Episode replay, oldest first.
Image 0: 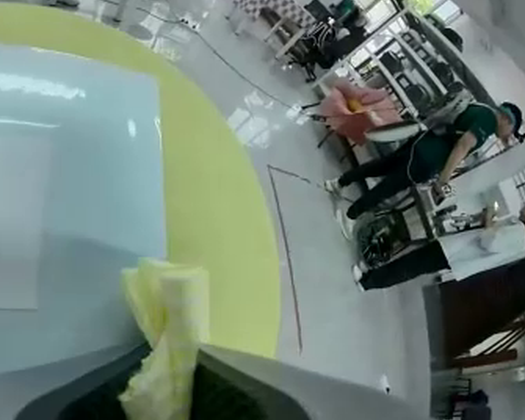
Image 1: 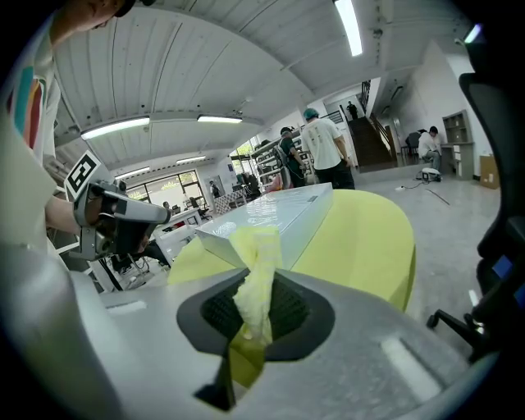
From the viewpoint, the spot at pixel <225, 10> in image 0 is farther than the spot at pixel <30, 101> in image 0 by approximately 9 feet.
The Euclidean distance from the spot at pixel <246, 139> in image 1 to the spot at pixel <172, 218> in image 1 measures 14 feet.
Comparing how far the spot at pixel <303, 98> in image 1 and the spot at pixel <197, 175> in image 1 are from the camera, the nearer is the spot at pixel <303, 98> in image 1.
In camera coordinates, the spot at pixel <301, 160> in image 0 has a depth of 7 feet.
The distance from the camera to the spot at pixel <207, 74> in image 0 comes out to 6 feet.
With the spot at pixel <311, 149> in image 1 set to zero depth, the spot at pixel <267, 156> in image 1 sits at 8 feet.
